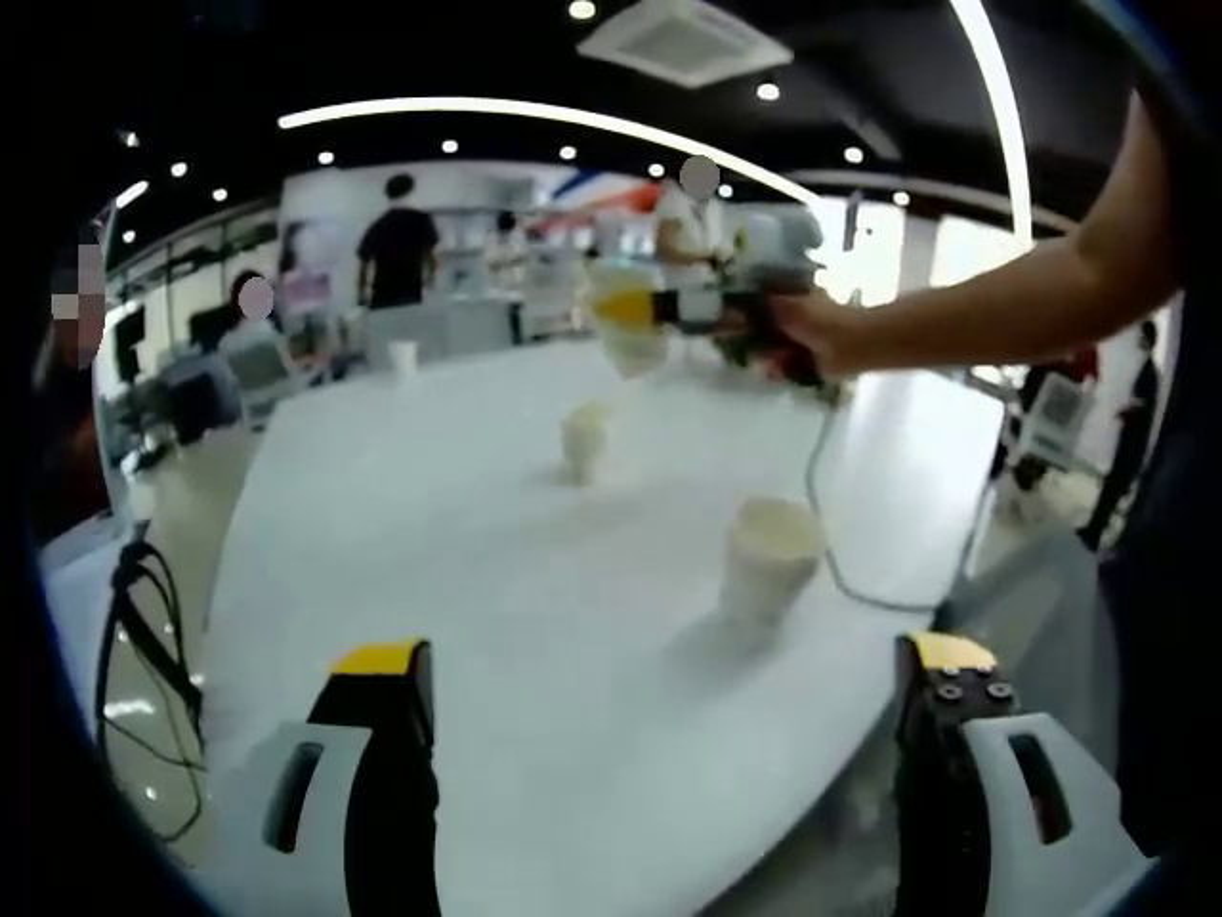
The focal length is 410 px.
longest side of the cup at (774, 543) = 98 millimetres
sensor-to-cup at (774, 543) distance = 268 millimetres
